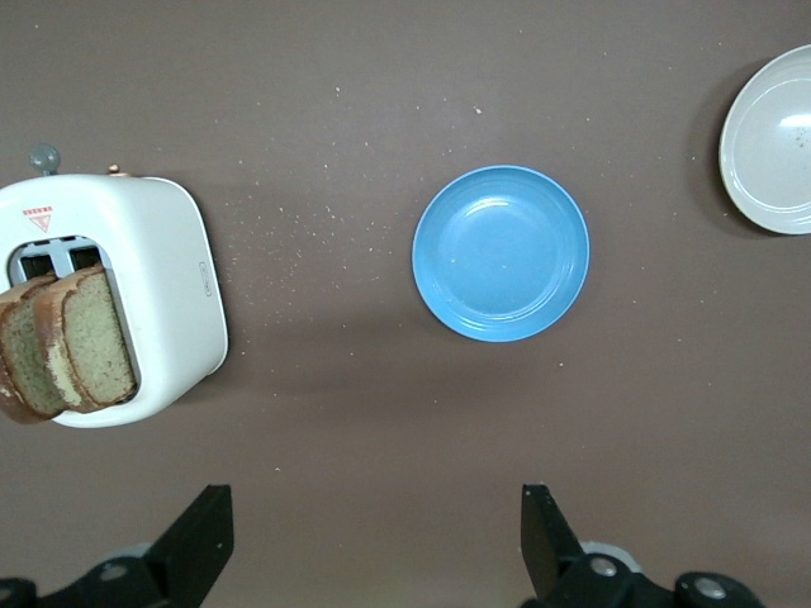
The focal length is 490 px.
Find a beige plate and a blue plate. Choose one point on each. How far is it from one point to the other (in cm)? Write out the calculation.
Beige plate: at (773, 139), depth ≈ 53.7 cm
Blue plate: at (499, 253), depth ≈ 56.5 cm
Offset across the image ≈ 32.3 cm
Depth offset = 56.5 − 53.7 = 2.8 cm
Straight-line distance = √(offset across the image² + depth offset²) = √(32.3² + 2.8²) = 32.4 cm
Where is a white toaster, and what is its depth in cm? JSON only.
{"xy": [166, 280], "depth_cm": 44.7}
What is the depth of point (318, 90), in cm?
53.2
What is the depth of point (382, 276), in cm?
57.5
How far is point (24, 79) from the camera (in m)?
0.53
